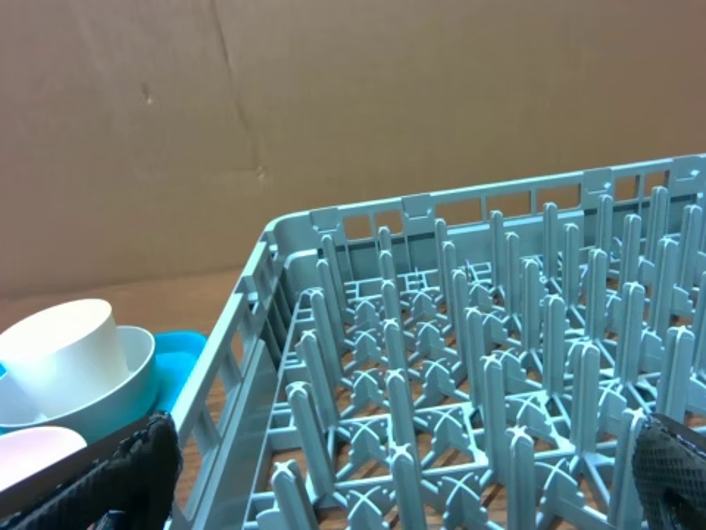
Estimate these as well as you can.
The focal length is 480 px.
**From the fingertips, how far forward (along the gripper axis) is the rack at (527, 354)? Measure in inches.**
approx. 9.9 inches

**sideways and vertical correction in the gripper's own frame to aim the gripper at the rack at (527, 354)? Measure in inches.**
right 3.9 inches, down 6.2 inches

